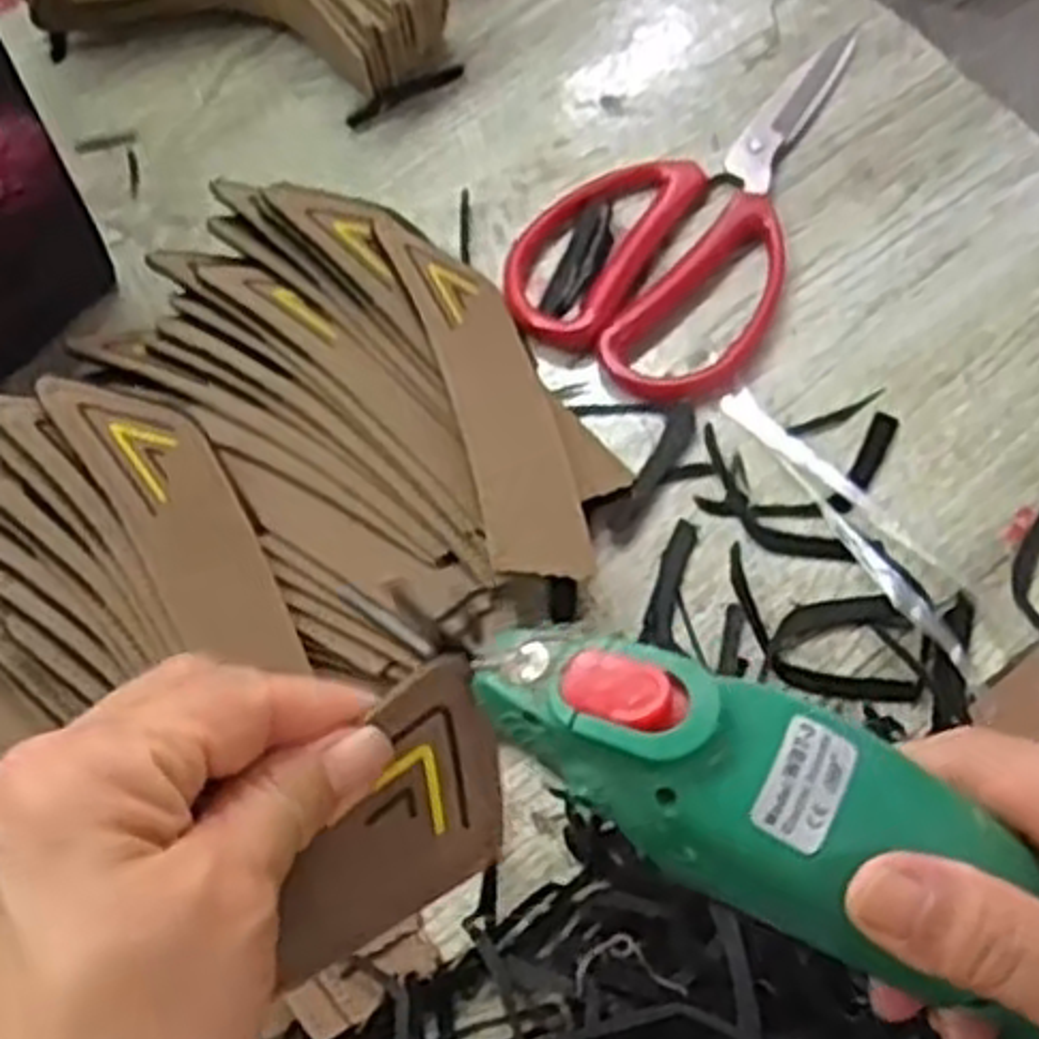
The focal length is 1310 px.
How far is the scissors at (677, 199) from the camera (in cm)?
50.5
